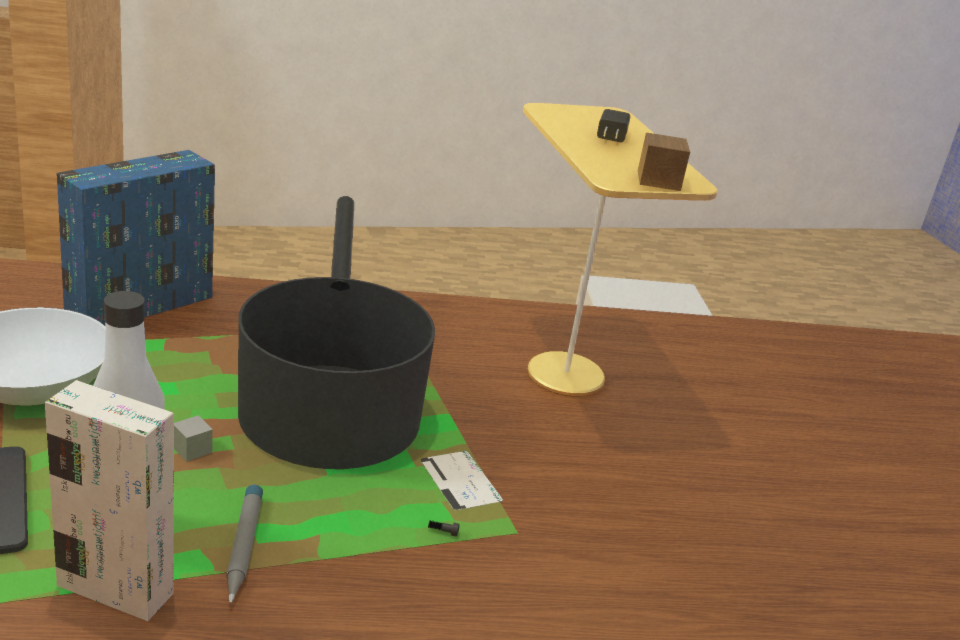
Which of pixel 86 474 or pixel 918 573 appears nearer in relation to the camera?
pixel 86 474

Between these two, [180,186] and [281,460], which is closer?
[281,460]

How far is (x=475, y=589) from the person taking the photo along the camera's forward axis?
0.930 meters

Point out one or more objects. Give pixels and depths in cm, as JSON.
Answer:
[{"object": "pot", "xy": [335, 340], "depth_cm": 120.0}, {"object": "card", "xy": [461, 480], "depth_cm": 106.4}]

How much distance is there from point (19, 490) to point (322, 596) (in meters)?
0.296

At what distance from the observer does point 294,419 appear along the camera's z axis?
1.025 metres

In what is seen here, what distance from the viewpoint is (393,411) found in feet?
3.438

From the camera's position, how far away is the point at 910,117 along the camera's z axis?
13.979ft

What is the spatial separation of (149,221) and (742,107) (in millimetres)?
3189

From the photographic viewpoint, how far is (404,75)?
3.545 m

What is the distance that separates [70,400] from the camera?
78.4cm

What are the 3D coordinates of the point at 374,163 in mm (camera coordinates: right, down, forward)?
(-366, -544, 3669)

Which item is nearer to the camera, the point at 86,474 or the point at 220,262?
the point at 86,474

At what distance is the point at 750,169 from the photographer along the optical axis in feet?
13.626

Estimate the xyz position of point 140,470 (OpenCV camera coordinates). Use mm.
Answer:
(-249, 110, 775)

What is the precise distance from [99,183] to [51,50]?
49.84 inches

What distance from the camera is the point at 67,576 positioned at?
2.801 feet

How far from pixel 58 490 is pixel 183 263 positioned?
19.56 inches
